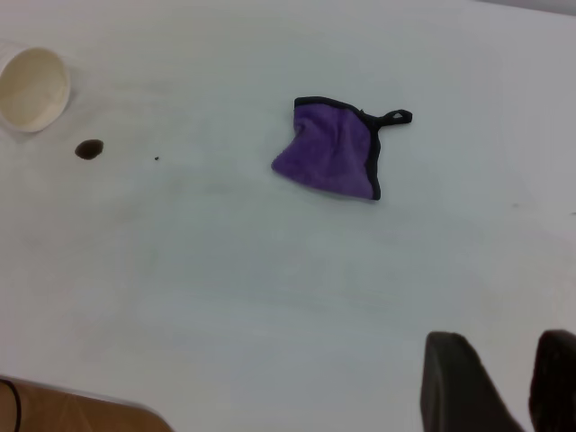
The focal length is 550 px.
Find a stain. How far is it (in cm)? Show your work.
Pixel: (88, 148)
Edge pixels: (76, 149), (102, 149)
Size in pixels = 102 - 76 = 26 px
True size ≈ 2.7 cm
Distance from the camera = focal length * true size / size in pixels = 550 * 2.7 / 26 = 57.1 cm
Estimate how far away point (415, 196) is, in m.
0.552
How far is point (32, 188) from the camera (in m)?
0.551
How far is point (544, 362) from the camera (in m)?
0.123
